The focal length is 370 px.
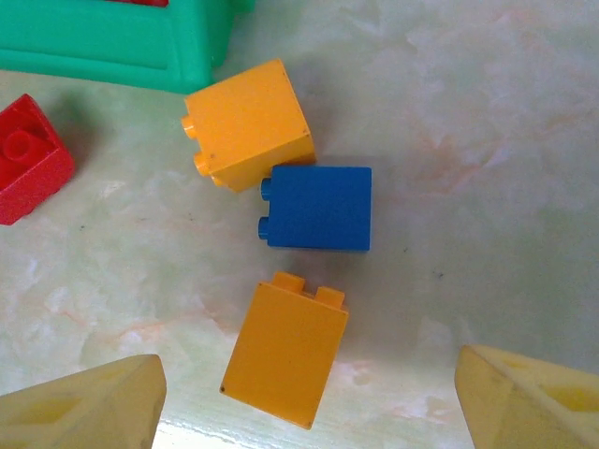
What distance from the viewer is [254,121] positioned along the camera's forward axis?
12.9 centimetres

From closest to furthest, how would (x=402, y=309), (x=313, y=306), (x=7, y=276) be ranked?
(x=313, y=306)
(x=402, y=309)
(x=7, y=276)

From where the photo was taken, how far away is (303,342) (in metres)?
0.115

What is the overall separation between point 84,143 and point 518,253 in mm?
196

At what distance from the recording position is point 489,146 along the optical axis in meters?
0.148

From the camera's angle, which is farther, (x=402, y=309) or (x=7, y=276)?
(x=7, y=276)

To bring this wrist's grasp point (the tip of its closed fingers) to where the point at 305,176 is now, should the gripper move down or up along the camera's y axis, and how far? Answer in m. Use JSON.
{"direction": "up", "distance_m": 0.055}

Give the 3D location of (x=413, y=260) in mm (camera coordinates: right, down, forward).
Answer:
(44, 14, 146)

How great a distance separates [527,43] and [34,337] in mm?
250

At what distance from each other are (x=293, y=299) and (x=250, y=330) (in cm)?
1.7

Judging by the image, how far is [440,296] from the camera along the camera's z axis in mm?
143

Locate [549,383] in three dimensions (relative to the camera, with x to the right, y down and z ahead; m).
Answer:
(0.048, 0.031, 0.069)

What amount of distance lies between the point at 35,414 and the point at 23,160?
0.121m

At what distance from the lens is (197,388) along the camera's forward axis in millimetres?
149

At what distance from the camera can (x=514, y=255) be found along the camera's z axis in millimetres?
141

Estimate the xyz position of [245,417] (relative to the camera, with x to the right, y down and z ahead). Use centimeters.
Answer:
(-2.3, 7.7, 14.5)

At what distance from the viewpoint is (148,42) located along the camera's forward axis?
0.130 metres

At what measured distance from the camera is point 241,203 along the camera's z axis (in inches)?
6.21

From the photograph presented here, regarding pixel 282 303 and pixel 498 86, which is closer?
pixel 282 303

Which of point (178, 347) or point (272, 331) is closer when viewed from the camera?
point (272, 331)

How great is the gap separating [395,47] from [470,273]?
0.102 metres

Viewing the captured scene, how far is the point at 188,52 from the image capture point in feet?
0.415

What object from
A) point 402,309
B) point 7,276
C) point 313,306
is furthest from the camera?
point 7,276

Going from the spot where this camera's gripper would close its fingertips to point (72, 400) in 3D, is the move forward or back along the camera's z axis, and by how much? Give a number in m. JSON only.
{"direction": "back", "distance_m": 0.023}

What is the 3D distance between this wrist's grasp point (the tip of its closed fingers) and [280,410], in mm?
31

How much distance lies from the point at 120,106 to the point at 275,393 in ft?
0.480

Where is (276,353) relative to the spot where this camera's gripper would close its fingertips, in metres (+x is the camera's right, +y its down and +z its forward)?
(-0.010, 0.004, 0.023)
